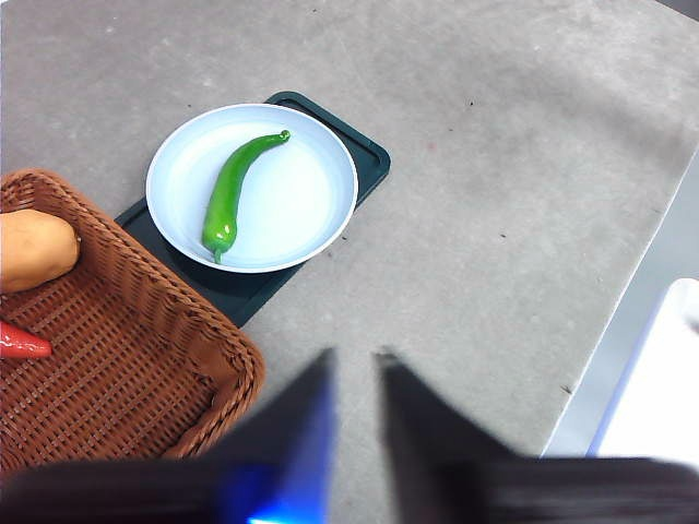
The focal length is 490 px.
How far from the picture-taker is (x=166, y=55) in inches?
23.65

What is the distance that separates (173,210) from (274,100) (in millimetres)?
184

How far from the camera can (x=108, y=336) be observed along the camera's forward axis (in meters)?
0.418

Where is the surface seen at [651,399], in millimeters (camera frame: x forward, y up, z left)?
(449, -123, -264)

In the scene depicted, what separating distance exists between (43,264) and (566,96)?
0.604 m

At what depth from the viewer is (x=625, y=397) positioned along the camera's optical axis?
1.468 ft

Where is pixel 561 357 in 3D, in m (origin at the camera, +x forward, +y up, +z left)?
(0.460, -0.088, -0.188)

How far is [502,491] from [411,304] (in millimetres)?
420

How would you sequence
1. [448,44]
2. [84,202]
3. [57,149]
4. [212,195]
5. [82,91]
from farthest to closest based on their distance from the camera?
[448,44], [82,91], [57,149], [212,195], [84,202]

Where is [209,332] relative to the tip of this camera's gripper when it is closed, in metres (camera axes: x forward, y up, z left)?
(0.247, -0.026, 0.113)

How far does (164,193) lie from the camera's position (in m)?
0.485

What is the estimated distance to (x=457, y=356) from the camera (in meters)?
0.451

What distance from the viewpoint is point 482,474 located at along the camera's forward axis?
0.055 meters

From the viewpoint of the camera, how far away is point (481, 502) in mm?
55

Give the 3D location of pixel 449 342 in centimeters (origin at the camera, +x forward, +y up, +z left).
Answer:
(45.7, -7.3, -8.4)

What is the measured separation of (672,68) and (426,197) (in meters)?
0.429

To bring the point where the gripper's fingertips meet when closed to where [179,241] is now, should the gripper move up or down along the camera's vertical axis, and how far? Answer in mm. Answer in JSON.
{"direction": "up", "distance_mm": 46}

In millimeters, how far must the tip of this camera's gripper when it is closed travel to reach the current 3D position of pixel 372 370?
312

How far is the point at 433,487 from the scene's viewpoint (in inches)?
2.97

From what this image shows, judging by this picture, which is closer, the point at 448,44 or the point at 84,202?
the point at 84,202

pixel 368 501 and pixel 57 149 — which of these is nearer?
pixel 368 501

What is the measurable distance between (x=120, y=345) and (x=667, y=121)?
669mm

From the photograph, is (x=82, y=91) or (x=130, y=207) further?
(x=82, y=91)

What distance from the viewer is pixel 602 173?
57.4 cm

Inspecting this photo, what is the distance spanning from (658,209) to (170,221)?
20.44 inches

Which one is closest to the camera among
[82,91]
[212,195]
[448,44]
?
[212,195]

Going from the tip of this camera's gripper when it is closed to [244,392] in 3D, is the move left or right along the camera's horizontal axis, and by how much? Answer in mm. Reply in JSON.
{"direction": "left", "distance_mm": 82}
